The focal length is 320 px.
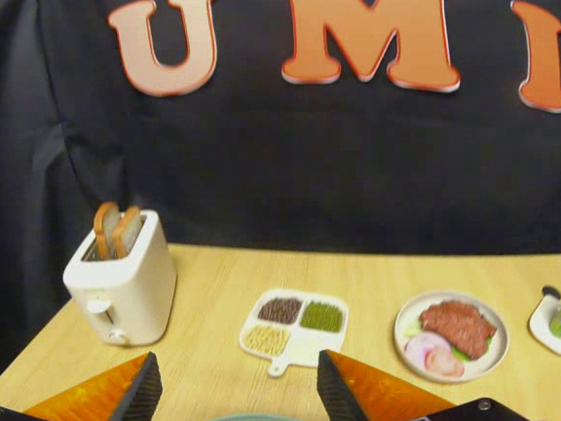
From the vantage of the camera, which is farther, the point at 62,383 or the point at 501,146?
the point at 501,146

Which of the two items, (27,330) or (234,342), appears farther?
(27,330)

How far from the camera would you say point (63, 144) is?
29.32 inches

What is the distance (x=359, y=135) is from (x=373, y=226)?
0.24 m

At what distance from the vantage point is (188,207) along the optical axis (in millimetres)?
827

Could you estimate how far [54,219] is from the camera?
78.0 centimetres

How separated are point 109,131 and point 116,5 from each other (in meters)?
0.40

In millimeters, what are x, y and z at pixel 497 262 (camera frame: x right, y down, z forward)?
(531, 132, 633)

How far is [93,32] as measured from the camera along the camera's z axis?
0.58 meters

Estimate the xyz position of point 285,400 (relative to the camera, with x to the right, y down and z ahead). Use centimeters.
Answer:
(1.7, 29.8, 36.9)

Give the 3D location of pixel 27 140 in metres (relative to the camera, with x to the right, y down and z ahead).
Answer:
(-0.694, -0.240, 0.667)

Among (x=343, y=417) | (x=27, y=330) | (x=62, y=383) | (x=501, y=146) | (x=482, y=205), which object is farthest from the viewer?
(x=27, y=330)

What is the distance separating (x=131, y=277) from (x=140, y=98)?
51.9cm

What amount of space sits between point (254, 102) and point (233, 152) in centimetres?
14.2

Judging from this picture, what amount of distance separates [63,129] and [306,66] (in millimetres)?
684

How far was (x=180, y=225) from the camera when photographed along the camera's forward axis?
2.855 ft

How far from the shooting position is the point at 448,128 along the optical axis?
1.840 ft

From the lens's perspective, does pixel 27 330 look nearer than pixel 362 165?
No

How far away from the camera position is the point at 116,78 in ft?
2.14

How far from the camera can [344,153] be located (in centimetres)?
64.6

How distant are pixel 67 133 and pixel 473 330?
108.1 cm

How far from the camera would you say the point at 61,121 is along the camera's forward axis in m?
0.72

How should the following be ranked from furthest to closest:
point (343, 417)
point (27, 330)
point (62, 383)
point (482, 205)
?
1. point (27, 330)
2. point (482, 205)
3. point (62, 383)
4. point (343, 417)
